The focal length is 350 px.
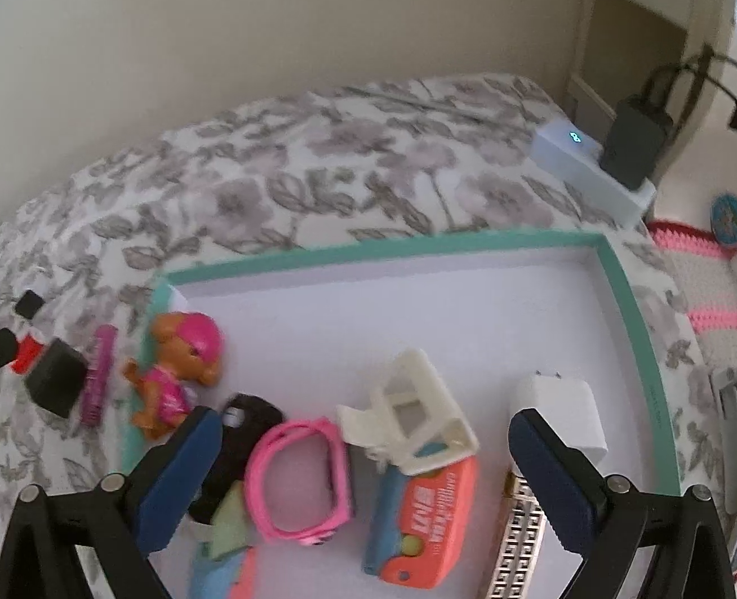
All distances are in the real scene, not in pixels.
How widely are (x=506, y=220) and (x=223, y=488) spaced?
245 millimetres

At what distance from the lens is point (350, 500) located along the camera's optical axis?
0.460ft

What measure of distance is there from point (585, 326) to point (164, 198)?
0.38 meters

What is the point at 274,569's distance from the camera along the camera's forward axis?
13.5cm

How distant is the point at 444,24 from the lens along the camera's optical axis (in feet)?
1.09

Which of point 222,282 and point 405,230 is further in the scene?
point 405,230

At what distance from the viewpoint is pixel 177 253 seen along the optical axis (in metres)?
0.25

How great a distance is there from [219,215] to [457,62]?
36.6 centimetres

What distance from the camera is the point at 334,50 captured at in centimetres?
35.7

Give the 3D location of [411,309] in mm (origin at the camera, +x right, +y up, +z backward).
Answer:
(25, -6, -203)

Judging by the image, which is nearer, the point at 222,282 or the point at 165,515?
the point at 165,515

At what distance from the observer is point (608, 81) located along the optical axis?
33.6 centimetres

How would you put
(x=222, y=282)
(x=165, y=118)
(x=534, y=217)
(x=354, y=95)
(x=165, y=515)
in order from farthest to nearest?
(x=165, y=118)
(x=354, y=95)
(x=534, y=217)
(x=222, y=282)
(x=165, y=515)

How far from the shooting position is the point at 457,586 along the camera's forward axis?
12.3 centimetres

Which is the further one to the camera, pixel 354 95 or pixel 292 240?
pixel 354 95

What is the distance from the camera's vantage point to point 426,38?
349mm

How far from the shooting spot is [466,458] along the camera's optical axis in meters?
0.14

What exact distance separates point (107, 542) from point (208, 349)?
0.465 ft

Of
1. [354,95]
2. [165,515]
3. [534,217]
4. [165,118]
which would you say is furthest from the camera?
[165,118]

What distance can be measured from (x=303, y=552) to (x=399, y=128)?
34.0 centimetres

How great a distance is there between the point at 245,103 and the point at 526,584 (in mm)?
548

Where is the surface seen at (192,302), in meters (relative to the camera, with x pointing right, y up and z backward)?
(-0.123, -0.002, -0.222)

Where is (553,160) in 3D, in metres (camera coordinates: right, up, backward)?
(0.158, 0.119, -0.249)
